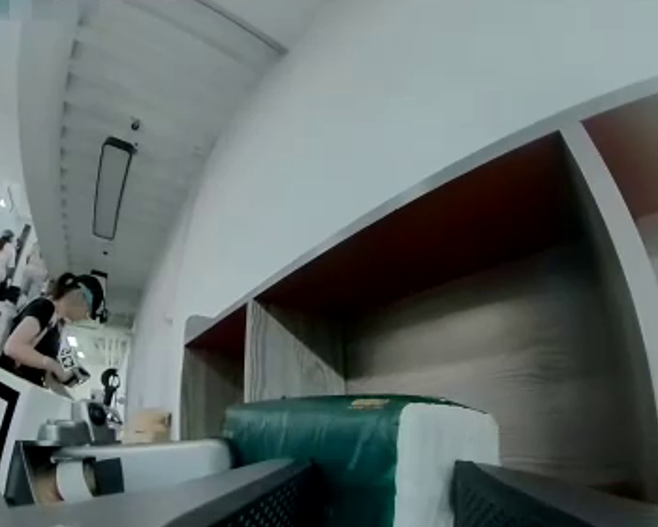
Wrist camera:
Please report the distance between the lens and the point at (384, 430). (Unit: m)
approximately 0.074 m
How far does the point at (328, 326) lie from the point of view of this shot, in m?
approximately 0.360 m
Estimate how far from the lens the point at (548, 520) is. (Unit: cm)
approximately 3.2 cm
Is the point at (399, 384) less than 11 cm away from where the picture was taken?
no
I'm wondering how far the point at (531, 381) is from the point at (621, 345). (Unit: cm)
approximately 8.8 cm
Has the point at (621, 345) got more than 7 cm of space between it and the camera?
yes
